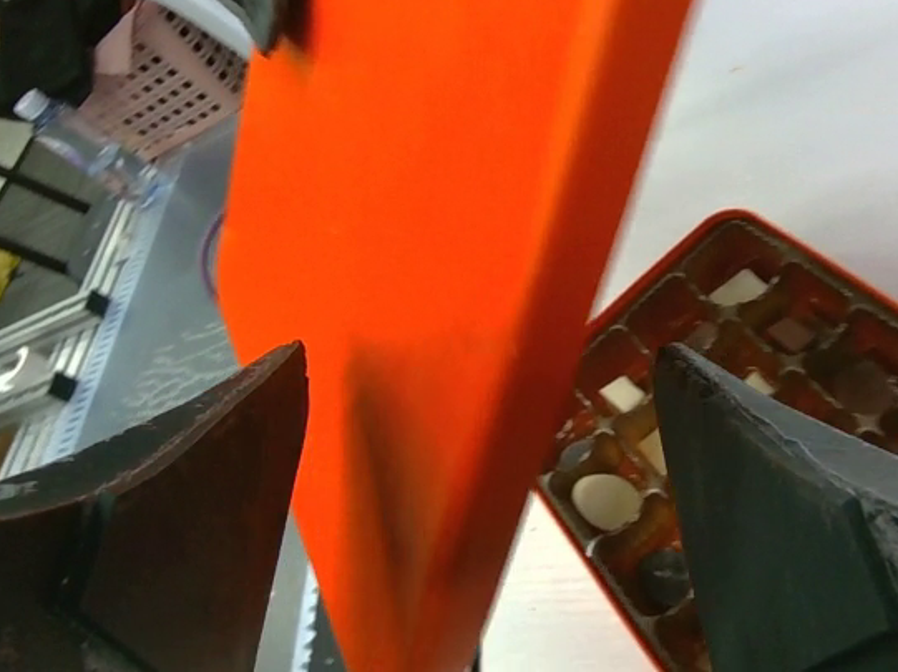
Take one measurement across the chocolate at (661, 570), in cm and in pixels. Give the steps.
Real size ~ 2.7 cm
Edges: (655, 551), (673, 606)
Size in pixels = sqrt((673 - 655)**2 + (606 - 551)**2) = 58 px
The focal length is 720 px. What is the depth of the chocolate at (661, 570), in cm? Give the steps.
Depth = focal length * real size / size in pixels = 720 * 2.7 / 58 = 33.5 cm
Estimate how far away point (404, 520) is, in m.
0.120
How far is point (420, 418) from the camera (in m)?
0.117
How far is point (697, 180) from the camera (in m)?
0.484
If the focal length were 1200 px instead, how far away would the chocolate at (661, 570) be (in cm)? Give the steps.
Depth = focal length * real size / size in pixels = 1200 * 2.7 / 58 = 55.9 cm
